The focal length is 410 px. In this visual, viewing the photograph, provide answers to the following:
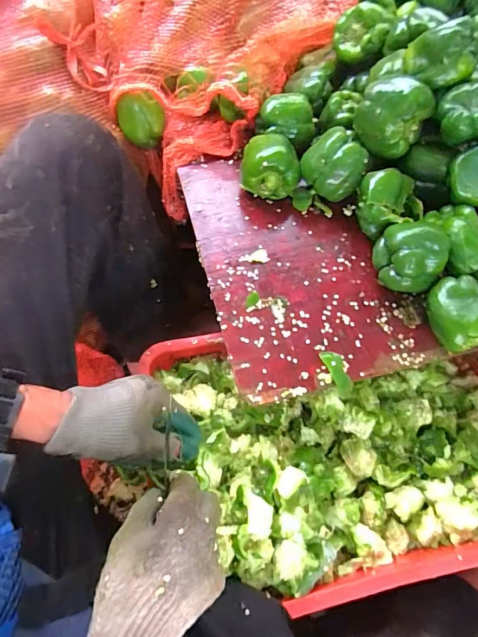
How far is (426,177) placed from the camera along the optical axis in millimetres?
551

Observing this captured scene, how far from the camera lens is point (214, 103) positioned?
2.047 feet

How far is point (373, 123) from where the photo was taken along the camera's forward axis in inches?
20.19

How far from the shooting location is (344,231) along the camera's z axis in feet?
1.887

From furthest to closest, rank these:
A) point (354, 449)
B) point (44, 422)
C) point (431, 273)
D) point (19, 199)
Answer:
1. point (354, 449)
2. point (431, 273)
3. point (19, 199)
4. point (44, 422)

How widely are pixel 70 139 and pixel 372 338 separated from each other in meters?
0.412

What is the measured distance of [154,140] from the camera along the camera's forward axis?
2.082 ft

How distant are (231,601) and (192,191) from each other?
51.1 centimetres

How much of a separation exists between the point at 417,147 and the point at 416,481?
452 mm

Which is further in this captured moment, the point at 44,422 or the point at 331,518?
the point at 331,518

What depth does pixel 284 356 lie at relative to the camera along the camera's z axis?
49.1 centimetres

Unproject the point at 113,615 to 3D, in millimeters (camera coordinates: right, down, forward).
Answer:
(-97, 230, 314)

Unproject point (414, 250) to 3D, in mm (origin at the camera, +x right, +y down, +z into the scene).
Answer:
(205, -79, 481)

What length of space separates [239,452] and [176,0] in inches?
25.19

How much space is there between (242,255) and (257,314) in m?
0.087

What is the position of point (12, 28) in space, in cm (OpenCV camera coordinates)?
(-31.0, -39.7, 56.4)

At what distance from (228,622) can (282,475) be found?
0.153 m

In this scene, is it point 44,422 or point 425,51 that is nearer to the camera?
point 44,422

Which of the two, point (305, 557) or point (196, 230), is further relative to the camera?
point (196, 230)

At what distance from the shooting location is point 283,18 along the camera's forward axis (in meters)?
0.654

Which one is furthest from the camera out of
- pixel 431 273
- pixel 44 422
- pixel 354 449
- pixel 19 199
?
pixel 354 449

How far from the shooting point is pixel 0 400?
352 millimetres

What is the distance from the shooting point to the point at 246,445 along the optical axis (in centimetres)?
53.8
